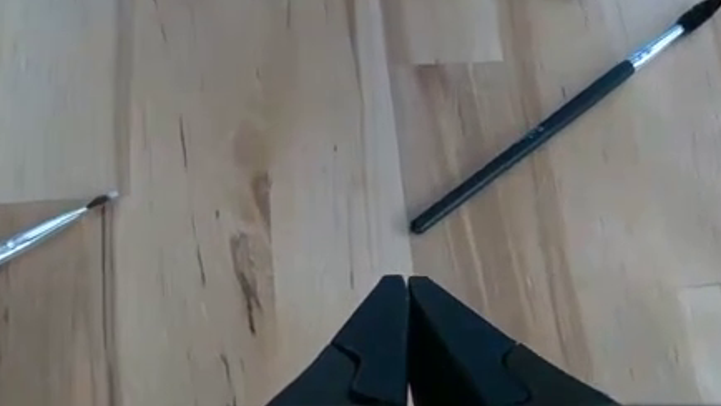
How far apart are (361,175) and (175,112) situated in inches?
2.58

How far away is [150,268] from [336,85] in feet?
0.282

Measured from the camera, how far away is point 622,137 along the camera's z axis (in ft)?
0.634

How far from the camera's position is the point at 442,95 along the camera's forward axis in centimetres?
19.1

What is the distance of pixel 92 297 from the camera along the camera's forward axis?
15.9cm

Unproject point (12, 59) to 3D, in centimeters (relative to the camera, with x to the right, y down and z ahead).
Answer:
(-11.6, -4.8, 17.9)

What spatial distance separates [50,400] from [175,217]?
62 mm

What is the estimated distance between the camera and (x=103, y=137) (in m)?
0.174

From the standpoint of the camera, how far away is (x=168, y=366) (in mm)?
156

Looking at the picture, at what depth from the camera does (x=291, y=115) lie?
0.601ft

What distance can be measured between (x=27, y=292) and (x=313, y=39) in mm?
123

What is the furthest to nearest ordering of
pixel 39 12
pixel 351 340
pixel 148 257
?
pixel 39 12
pixel 148 257
pixel 351 340

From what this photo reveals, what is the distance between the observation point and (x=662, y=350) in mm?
172

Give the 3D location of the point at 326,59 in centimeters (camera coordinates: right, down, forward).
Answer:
(-1.2, -5.1, 19.1)

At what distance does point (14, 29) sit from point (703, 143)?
24.7 cm

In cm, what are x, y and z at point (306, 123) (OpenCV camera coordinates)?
(-1.8, -2.7, 18.3)

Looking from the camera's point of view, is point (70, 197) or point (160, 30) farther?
point (160, 30)

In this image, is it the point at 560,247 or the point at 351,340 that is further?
the point at 560,247

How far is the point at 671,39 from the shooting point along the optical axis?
207 millimetres

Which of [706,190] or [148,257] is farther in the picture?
[706,190]

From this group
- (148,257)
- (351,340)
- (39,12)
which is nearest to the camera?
(351,340)

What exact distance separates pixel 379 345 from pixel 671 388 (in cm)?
14.0

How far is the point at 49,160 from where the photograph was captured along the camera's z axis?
0.170m
